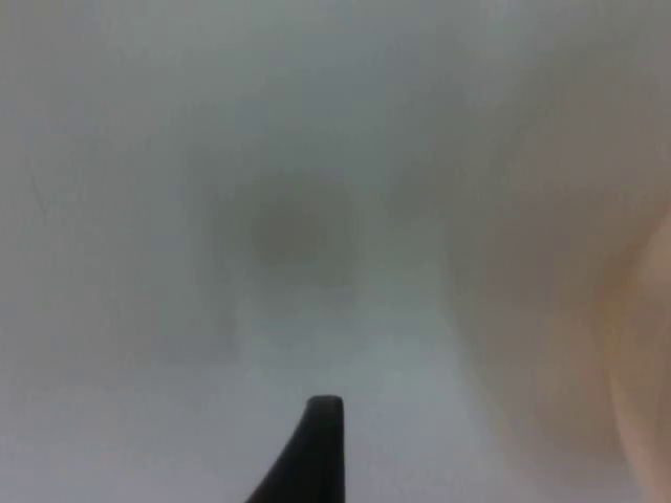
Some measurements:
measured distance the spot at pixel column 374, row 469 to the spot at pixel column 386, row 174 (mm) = 77
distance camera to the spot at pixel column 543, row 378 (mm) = 181
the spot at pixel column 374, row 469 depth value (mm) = 170
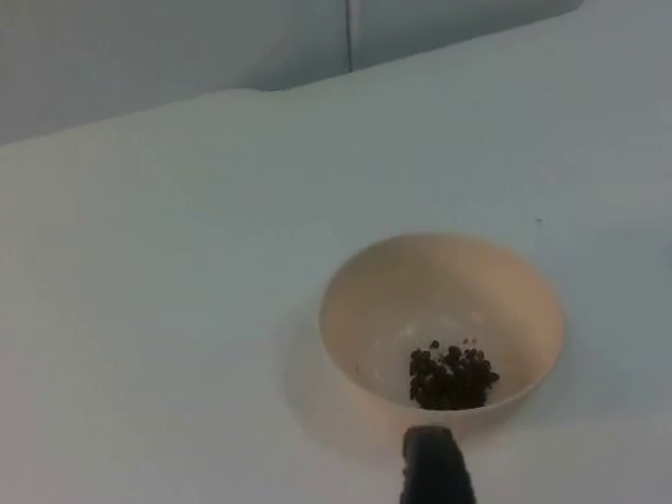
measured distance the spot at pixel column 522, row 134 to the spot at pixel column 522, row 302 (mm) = 250
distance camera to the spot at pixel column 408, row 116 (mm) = 752
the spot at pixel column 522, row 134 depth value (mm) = 718
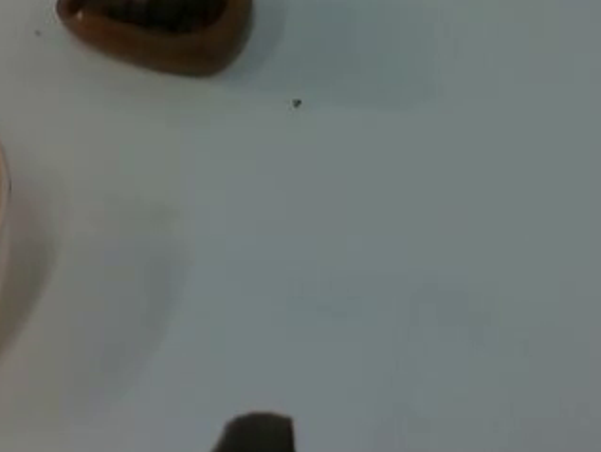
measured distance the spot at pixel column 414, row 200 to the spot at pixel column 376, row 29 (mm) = 112
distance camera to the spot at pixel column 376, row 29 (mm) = 564
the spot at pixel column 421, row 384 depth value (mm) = 436
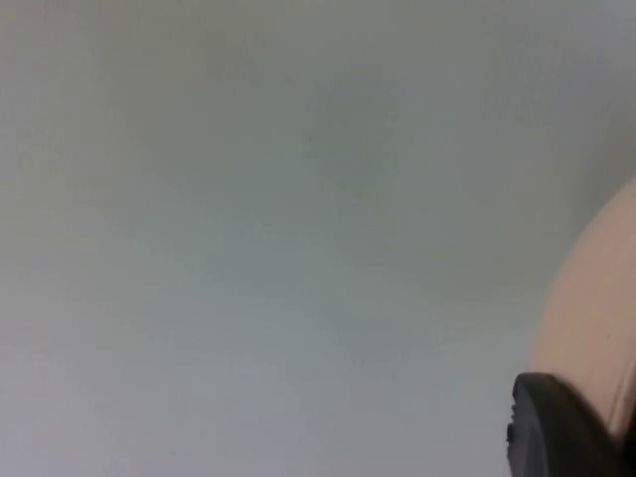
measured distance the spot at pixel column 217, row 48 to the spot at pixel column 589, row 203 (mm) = 169
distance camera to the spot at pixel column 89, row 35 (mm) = 245
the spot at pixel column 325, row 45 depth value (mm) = 251
